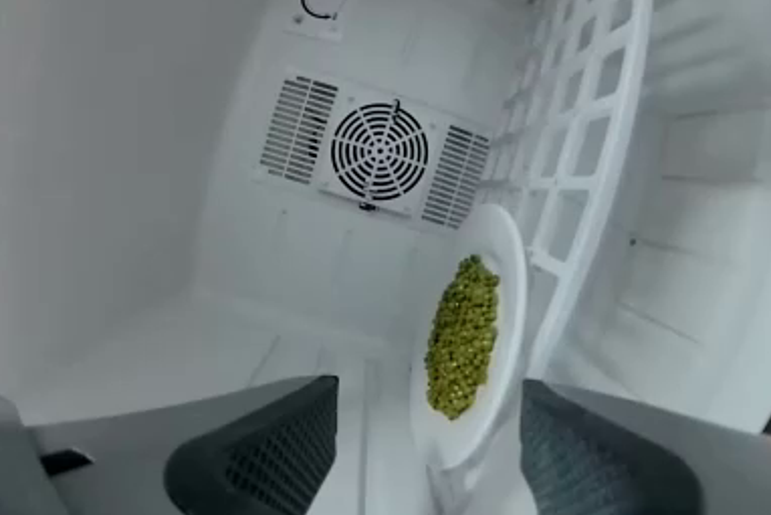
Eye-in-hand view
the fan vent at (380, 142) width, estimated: 8 cm
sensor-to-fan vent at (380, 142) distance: 25 cm
